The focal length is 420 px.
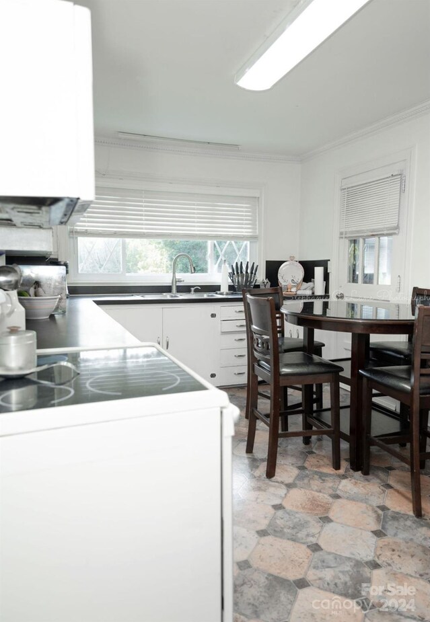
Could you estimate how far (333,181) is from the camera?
4.28 m

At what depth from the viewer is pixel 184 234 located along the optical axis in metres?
4.46

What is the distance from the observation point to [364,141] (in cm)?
384

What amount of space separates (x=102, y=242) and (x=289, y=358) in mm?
2544

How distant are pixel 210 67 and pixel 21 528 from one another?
272 centimetres

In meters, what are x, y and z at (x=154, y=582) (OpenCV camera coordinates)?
(-0.14, 0.63, 0.98)

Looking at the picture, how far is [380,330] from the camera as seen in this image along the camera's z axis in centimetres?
226

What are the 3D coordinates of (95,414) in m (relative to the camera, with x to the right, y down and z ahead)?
(-0.25, 0.22, 0.89)

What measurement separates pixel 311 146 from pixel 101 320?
3160mm

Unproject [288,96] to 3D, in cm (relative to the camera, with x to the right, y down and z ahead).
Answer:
(54, -158, 310)

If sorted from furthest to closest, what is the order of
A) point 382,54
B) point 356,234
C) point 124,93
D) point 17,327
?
point 356,234
point 124,93
point 382,54
point 17,327

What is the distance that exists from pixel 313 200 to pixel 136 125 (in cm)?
203

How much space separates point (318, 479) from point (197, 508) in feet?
5.31

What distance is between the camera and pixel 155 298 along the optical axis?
388 centimetres

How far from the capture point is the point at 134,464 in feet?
3.07

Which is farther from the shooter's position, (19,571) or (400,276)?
(400,276)

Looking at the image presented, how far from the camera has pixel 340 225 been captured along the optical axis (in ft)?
13.8

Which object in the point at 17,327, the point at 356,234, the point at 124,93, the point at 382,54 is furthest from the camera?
the point at 356,234

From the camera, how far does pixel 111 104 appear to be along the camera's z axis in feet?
10.7

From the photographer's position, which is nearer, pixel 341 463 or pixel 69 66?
pixel 69 66

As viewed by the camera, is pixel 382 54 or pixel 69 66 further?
pixel 382 54

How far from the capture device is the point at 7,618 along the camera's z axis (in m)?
0.86

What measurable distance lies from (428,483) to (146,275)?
10.4ft
